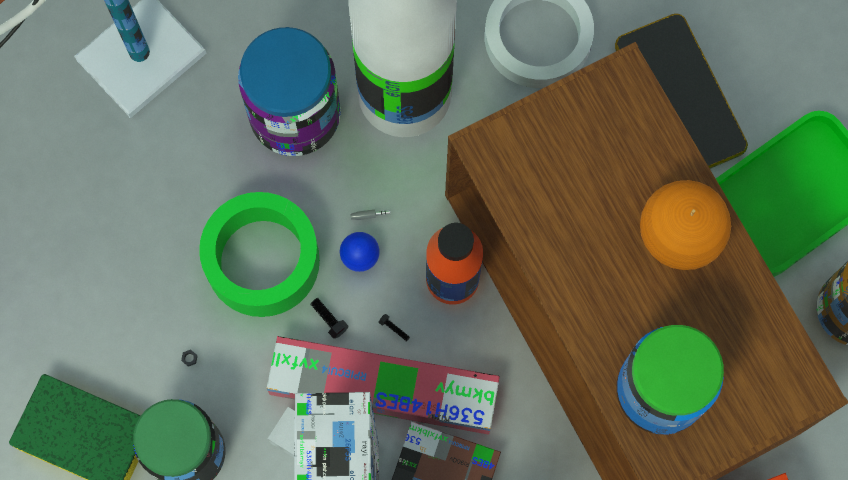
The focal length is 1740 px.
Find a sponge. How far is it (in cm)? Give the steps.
Pixel: (77, 432)
Edge pixels: (25, 409), (136, 457)
Size in pixels = √((136 − 25)² + (457 − 409)²) = 121 px
Physical size ≈ 10.8 cm
Depth = focal length × physical size ÷ size in pixels = 1740 × 10.8 ÷ 121 = 155.3 cm
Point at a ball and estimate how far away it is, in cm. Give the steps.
Pixel: (359, 251)
Edge pixels: (340, 252), (379, 252)
Size in pixels = 379 − 340 = 39 px
Physical size ≈ 3.5 cm
Depth = focal length × physical size ÷ size in pixels = 1740 × 3.5 ÷ 39 = 156.2 cm
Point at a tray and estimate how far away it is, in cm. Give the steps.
Pixel: (792, 189)
Edge pixels: (766, 142), (832, 234)
Size in pixels = √((832 − 766)² + (234 − 142)²) = 113 px
Physical size ≈ 10.4 cm
Depth = focal length × physical size ÷ size in pixels = 1740 × 10.4 ÷ 113 = 160.1 cm
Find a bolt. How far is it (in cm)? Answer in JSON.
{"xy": [393, 327], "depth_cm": 157.6}
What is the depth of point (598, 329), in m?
1.397
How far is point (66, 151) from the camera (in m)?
1.623
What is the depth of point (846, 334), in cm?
154.2
